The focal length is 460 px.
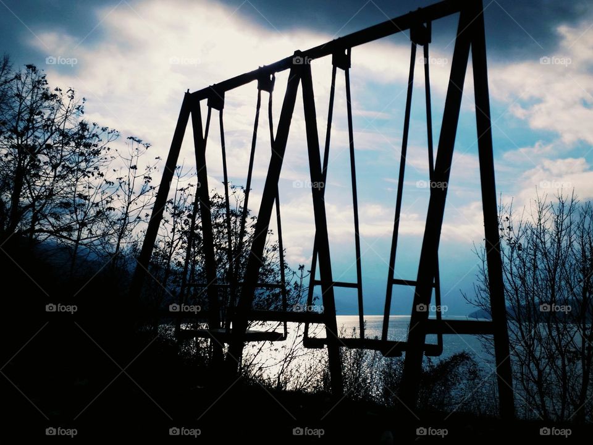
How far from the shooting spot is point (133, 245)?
809cm

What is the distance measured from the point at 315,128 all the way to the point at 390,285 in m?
1.53

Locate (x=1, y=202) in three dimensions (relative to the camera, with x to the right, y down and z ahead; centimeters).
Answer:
(-583, -40, 901)

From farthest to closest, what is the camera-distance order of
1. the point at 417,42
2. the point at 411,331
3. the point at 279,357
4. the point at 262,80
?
the point at 279,357 > the point at 262,80 > the point at 417,42 > the point at 411,331

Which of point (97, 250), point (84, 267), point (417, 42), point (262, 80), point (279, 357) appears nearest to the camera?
point (417, 42)

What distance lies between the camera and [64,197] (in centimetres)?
950

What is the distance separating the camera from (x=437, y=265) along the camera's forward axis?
10.0 ft

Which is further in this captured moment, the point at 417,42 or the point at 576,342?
the point at 576,342

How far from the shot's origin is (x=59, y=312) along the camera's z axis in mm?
5531

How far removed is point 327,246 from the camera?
4035mm

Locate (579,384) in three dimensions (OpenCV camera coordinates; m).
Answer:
(5.85, 3.34, 9.43)

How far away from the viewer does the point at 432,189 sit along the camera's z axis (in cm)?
277

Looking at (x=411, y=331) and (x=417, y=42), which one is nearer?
(x=411, y=331)

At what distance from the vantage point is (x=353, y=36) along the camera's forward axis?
3812 mm

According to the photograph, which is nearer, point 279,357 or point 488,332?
point 488,332

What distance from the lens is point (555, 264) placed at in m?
8.27

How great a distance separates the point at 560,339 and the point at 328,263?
6.41 metres

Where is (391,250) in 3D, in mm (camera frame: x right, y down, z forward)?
(725, 214, 3461)

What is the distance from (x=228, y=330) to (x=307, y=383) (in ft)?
5.86

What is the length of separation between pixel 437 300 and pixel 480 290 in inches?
274

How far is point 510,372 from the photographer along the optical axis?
3107 millimetres

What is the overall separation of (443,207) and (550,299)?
680 cm

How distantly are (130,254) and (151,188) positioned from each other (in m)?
1.42
